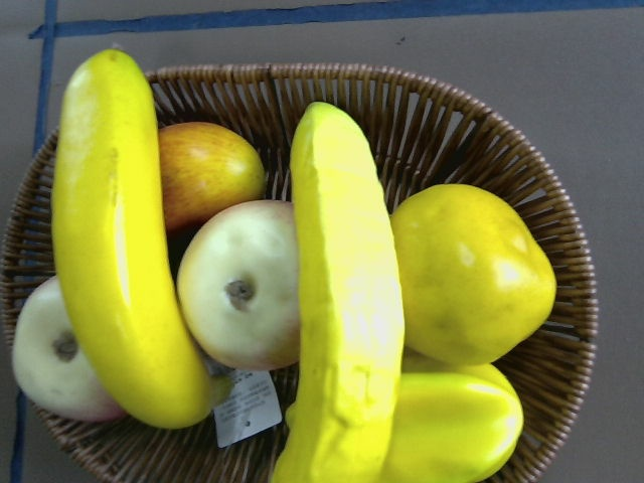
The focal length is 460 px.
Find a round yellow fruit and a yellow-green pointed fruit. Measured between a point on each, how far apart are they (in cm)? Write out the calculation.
Round yellow fruit: at (479, 284), depth ≈ 17.0 cm
Yellow-green pointed fruit: at (349, 287), depth ≈ 16.2 cm
Gap across the image ≈ 4.8 cm
Depth gap = 17.0 − 16.2 = 0.8 cm
Straight-line distance = √(gap across the image² + depth gap²) = √(4.8² + 0.8²) = 4.9 cm
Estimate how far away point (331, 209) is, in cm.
17.6
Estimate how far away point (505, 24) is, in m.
0.243
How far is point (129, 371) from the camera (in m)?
0.187
